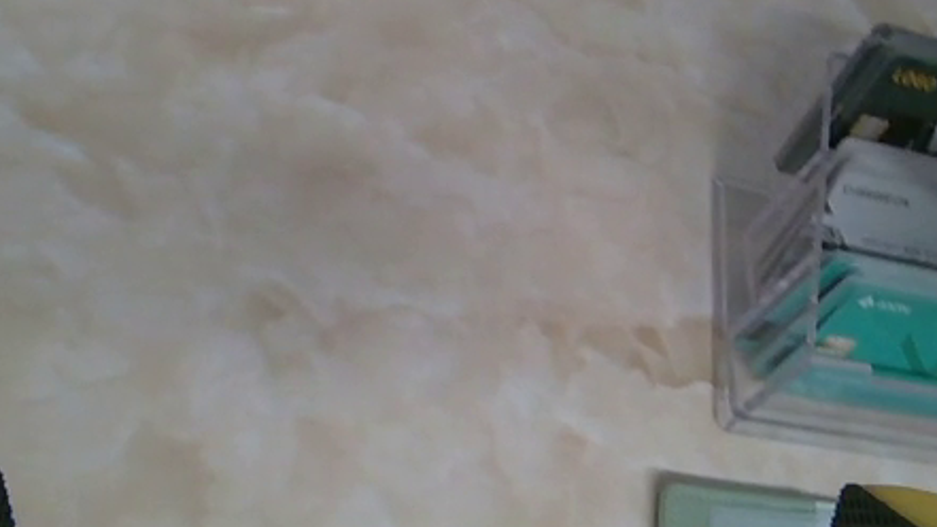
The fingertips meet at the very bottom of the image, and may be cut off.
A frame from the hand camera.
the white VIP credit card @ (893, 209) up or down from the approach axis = down
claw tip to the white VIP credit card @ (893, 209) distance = 23 cm
